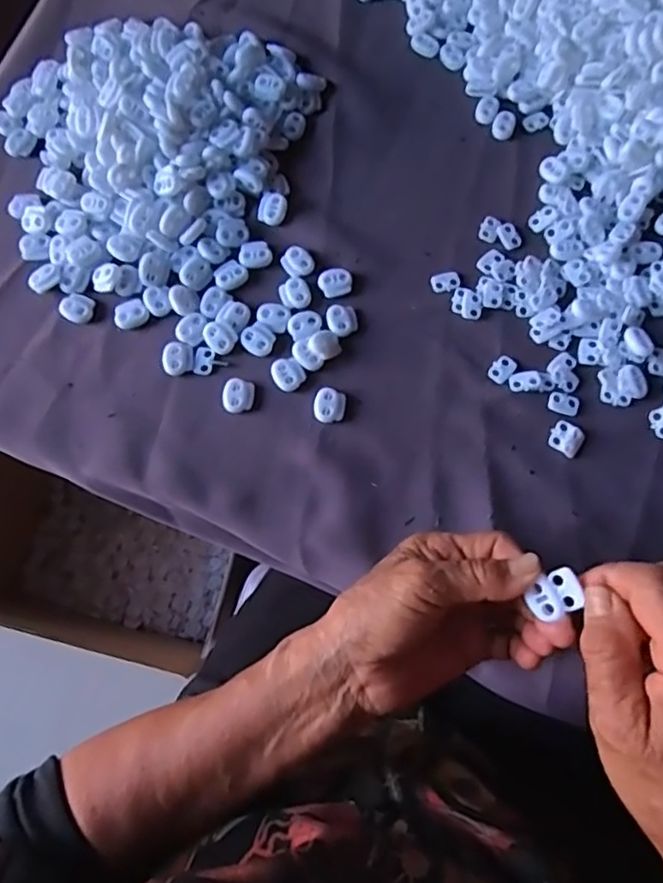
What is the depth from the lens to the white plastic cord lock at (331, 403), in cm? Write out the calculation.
Edge pixels: (329, 387), (329, 424)
Real span across the view ≈ 2.3 cm
Apparent span = 424 − 387 = 37 px
Focal length ≈ 620 px
Distance = focal length × real span / apparent span = 620 × 2.3 / 37 = 38.5 cm
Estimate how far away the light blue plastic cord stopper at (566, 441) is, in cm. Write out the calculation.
Edge pixels: (551, 428), (581, 447)
Real span across the view ≈ 2.2 cm
Apparent span = √((581 − 551)² + (447 − 428)²) = 36 px
Distance = focal length × real span / apparent span = 620 × 2.2 / 36 = 37.9 cm
